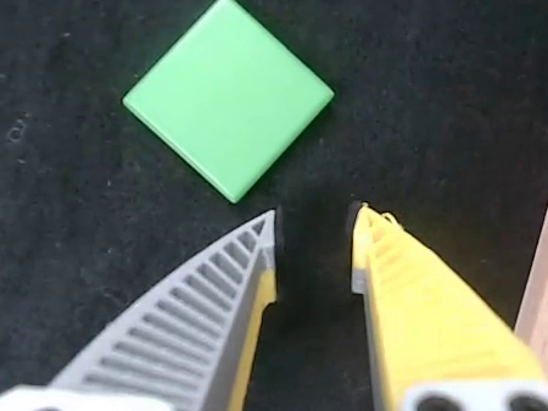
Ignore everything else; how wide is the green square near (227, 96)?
around 34 mm
